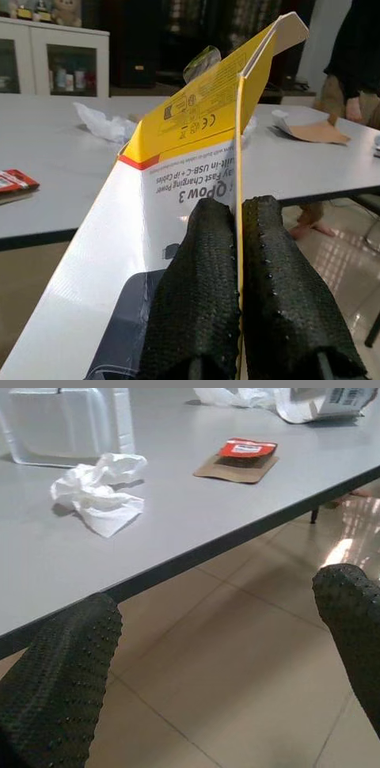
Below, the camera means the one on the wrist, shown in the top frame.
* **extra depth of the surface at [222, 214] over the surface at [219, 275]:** 21 mm
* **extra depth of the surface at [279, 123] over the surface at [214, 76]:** 672 mm
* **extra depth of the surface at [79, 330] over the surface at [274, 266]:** 44 mm
